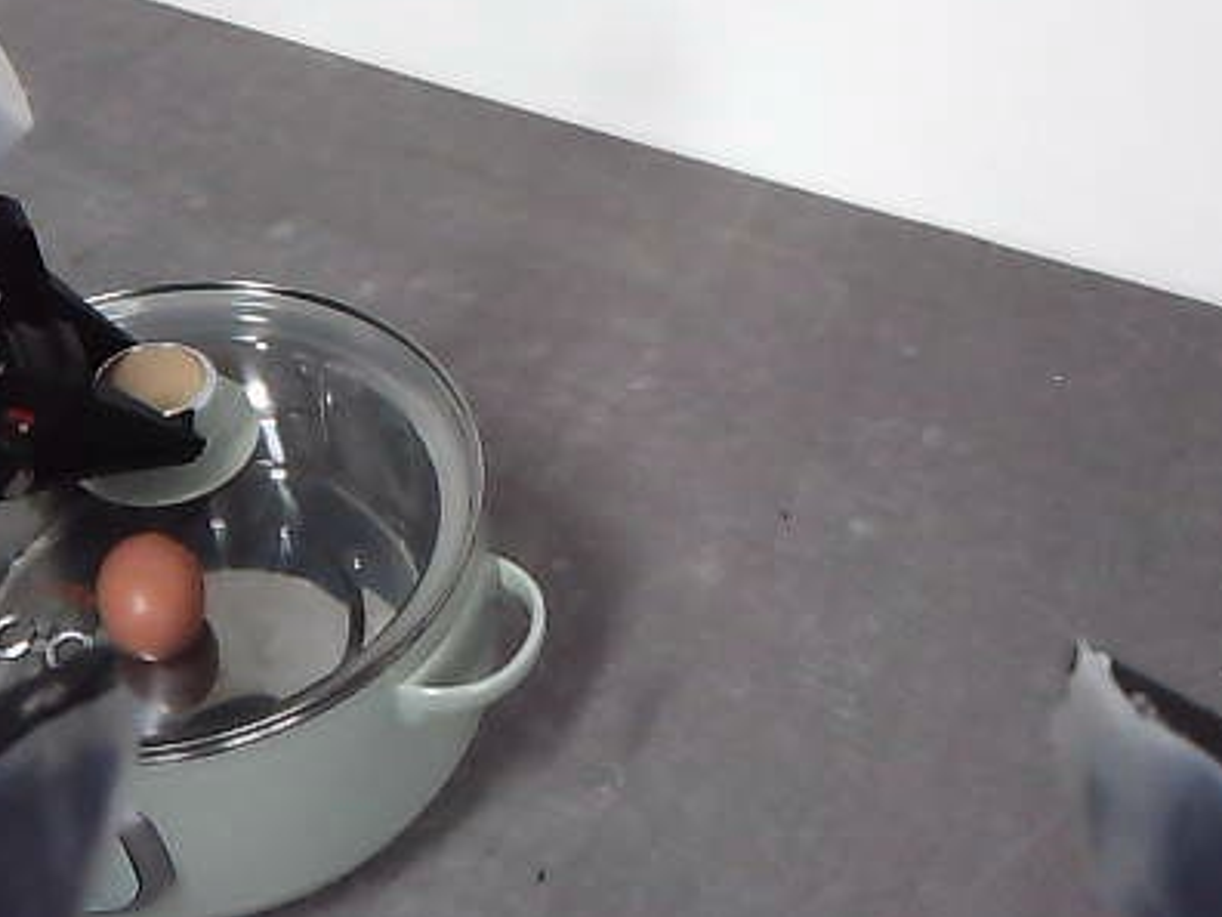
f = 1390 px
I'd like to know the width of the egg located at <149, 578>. Probably around 37 millimeters.
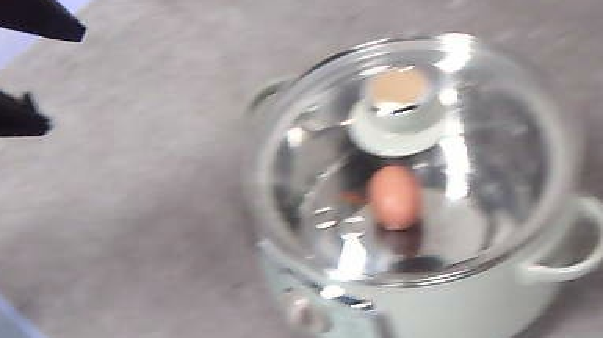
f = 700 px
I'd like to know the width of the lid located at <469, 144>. Probably around 234 millimeters.
